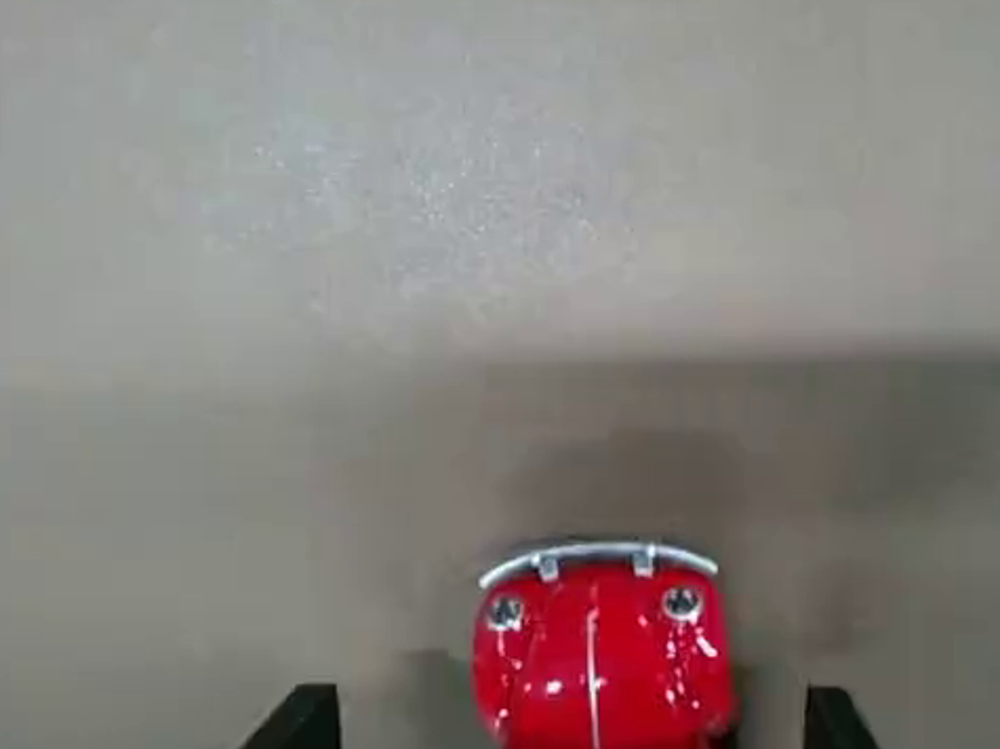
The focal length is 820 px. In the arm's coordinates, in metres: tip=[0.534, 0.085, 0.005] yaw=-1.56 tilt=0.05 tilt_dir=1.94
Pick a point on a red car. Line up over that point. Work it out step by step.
Red car: pixel (601, 651)
Spot straight below the gripper: (577, 701)
Error right in the image ≈ 0.006 m
Error up in the image ≈ 0.018 m
Image right, in the arm's axes = (cos(yaw), sin(yaw)) = (cos(-1.56), sin(-1.56)) = (0.011, -1.000)
Image up, in the arm's axes = (-sin(yaw), cos(yaw)) = (1.000, 0.011)
Move = error right × image right + error up × image up = 0.006 × (0.011, -1.000) + 0.018 × (1.000, 0.011) = (0.018, -0.006) m
Target = tip + move = (0.534, 0.085) + (0.018, -0.006) = (0.552, 0.079) m
Distance to move = √(0.018² + (-0.006)²) = 0.019 m
Lined up before moving (within 0.02 m)? 0.019 < 0.02, so yes
